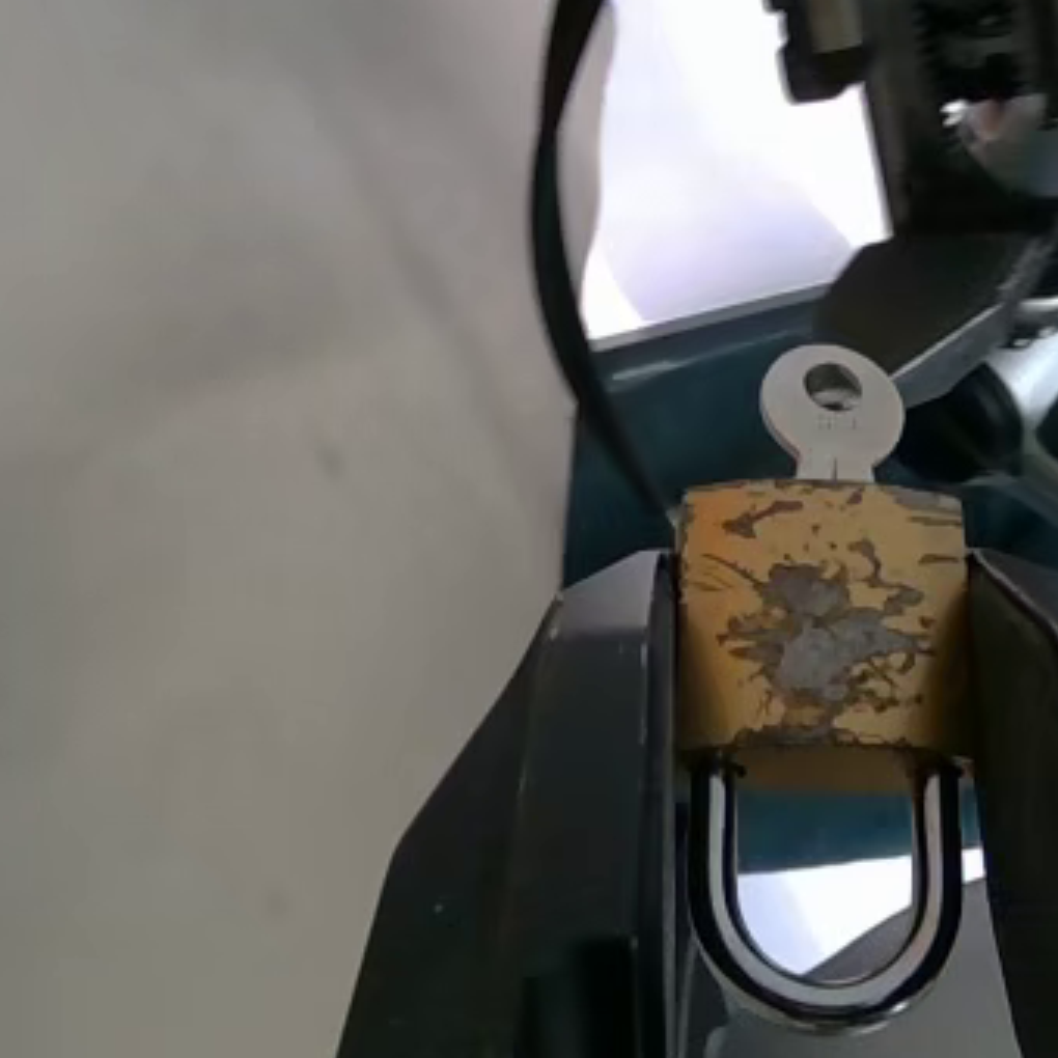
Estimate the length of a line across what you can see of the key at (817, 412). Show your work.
Physical span ≈ 1.3 cm
Edge pixels: (760, 412), (903, 412)
Apparent span = 903 − 760 = 143 px
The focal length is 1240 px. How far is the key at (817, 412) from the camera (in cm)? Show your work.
Depth = focal length × physical span ÷ apparent span = 1240 × 1.3 ÷ 143 = 11.3 cm
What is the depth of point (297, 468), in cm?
21.2
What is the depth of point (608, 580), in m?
0.093
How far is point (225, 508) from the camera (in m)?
0.187
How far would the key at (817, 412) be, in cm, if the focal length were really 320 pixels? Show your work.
Depth = focal length × physical span ÷ apparent span = 320 × 1.3 ÷ 143 = 2.9 cm
